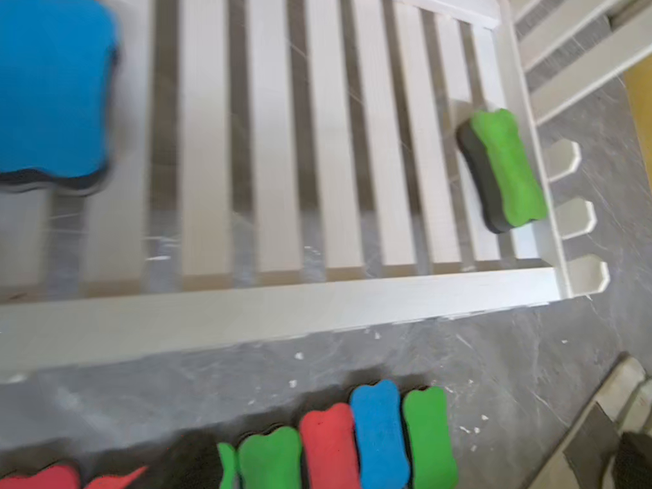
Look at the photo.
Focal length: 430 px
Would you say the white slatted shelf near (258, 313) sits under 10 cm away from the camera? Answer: No.
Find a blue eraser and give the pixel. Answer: (37, 87)
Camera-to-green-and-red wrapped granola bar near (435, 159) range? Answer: No green-and-red wrapped granola bar in view.
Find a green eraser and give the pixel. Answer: (504, 170)
